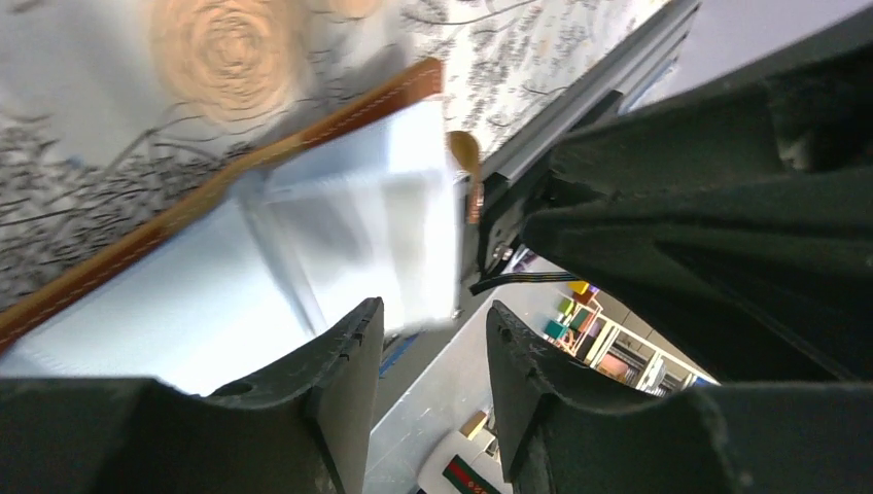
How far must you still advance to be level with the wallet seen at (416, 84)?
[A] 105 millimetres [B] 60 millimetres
B

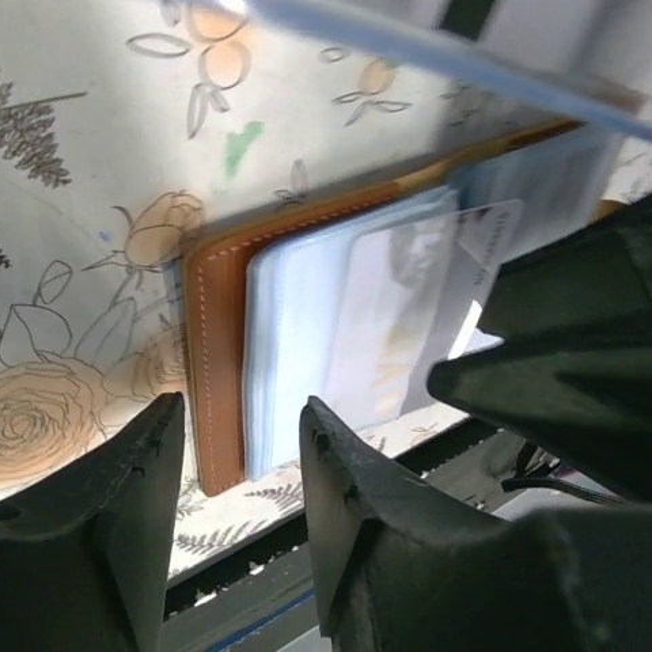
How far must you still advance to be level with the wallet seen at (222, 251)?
18 millimetres

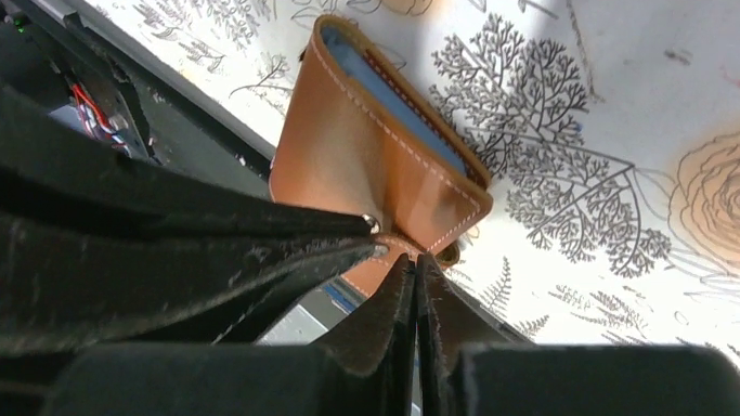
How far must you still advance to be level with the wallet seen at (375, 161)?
24 millimetres

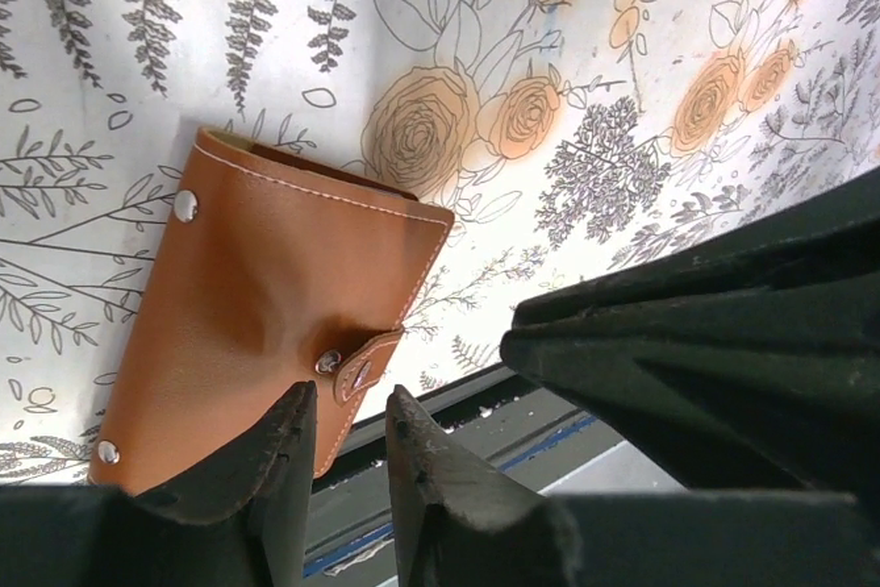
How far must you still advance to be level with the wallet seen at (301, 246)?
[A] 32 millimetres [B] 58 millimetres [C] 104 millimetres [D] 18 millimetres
D

